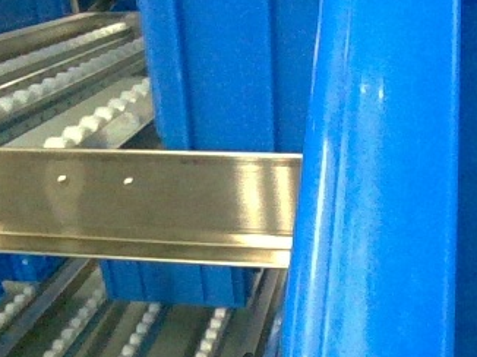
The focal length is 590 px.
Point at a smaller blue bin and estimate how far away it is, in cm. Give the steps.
Pixel: (188, 284)
Edge pixels: (105, 280), (251, 288)
Size in the image = √((251 - 105)² + (288 - 280)²) = 146 px
True size ≈ 32.4 cm
Distance from the camera = focal length × true size / size in the image = 590 × 32.4 / 146 = 130.9 cm
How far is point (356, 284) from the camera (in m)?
0.072
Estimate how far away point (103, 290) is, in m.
1.347
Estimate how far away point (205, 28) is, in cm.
44.3
